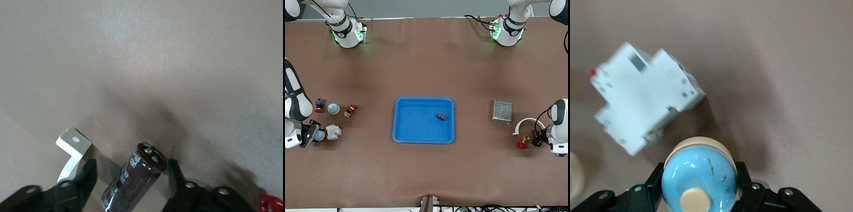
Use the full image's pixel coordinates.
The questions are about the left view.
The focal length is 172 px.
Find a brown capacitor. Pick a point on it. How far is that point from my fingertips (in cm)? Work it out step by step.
Where the fingertips would meet: at (132, 172), depth ≈ 16.4 cm
Brown capacitor: at (132, 179), depth ≈ 13.1 cm
Forward = object depth - fingertip depth = 13.1 - 16.4 = -3.3 cm
Right of the fingertips ≈ 0.2 cm
Down from the fingertips ≈ -0.7 cm
Straight-line distance = sqrt(forward^2 + right^2 + down^2) = sqrt((-3.3)^2 + 0.2^2 + (-0.7)^2) = 3.4 cm
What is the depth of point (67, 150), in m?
0.141
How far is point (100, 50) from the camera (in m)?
0.146
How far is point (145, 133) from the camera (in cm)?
15.3
